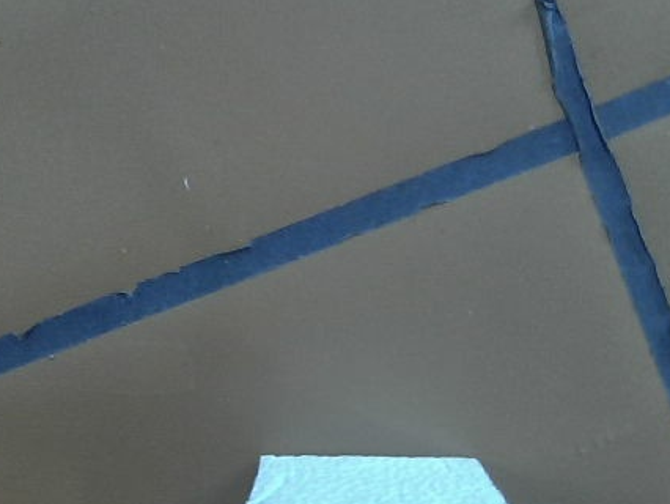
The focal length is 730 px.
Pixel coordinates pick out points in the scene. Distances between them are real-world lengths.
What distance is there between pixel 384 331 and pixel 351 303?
0.012 m

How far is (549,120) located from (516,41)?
0.024m

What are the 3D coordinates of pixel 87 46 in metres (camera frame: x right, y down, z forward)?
(-0.069, -0.057, 0.199)

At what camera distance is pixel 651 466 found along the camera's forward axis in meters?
0.207

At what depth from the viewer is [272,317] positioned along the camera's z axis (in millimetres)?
203

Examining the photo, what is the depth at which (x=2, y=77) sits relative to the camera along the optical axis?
199 mm

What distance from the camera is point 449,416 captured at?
20.5 centimetres

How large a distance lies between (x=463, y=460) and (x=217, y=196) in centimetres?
9.9

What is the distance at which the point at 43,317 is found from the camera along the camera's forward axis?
201 millimetres

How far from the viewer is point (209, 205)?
0.202m

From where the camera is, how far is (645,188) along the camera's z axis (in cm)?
20.5

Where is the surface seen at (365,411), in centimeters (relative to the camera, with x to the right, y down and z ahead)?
(0.8, 4.4, 20.4)

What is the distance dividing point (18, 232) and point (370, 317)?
3.97 inches

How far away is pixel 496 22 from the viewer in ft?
0.665

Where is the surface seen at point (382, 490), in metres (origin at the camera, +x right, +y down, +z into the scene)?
(0.011, 0.057, 0.176)

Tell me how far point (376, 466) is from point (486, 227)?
71 millimetres

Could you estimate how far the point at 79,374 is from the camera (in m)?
0.202

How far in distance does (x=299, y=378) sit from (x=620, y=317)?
90 millimetres
